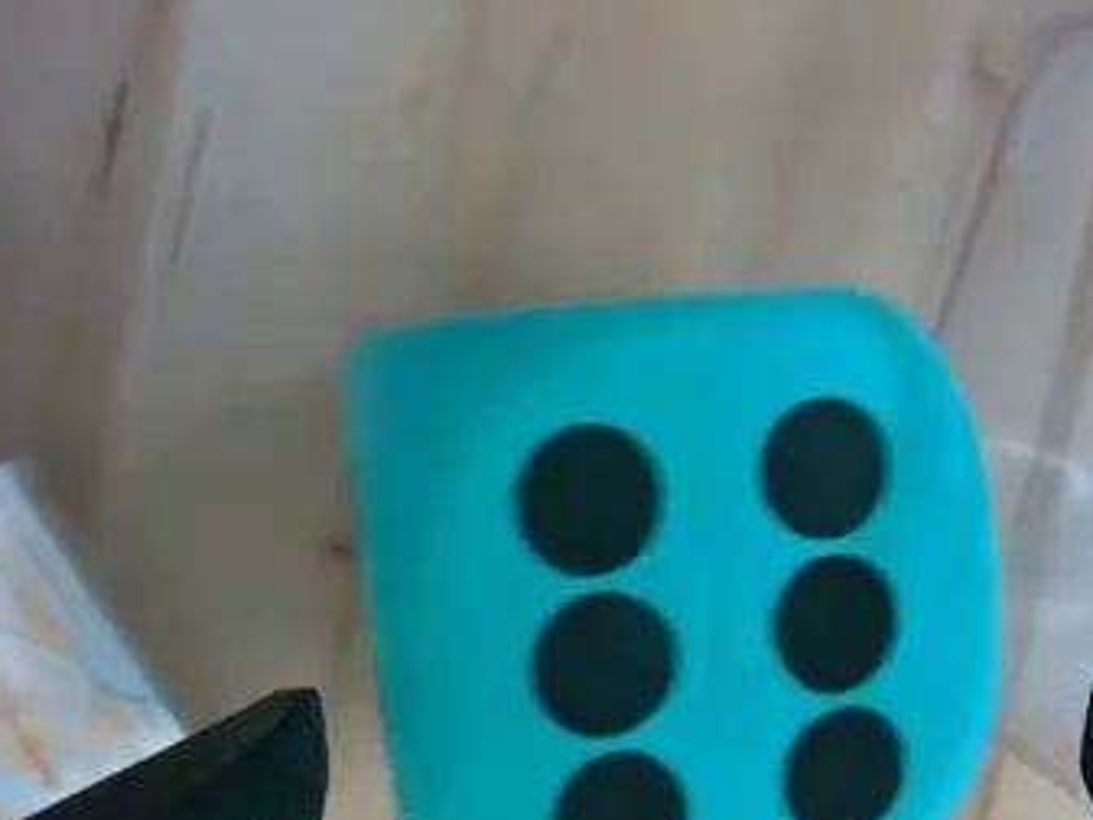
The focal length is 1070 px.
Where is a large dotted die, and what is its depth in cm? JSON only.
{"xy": [678, 515], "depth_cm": 12.2}
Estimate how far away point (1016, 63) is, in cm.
21.2
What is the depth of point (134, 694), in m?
0.165
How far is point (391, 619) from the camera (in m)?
0.118
